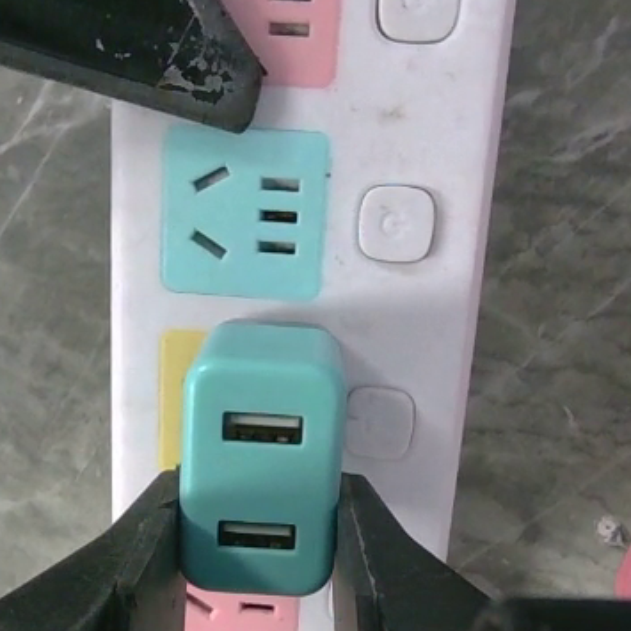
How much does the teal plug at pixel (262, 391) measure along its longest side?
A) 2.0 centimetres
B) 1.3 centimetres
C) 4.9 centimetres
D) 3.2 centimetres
C) 4.9 centimetres
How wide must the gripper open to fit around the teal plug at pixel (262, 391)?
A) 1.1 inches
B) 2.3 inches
A) 1.1 inches
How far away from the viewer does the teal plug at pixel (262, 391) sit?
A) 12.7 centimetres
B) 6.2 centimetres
A) 12.7 centimetres
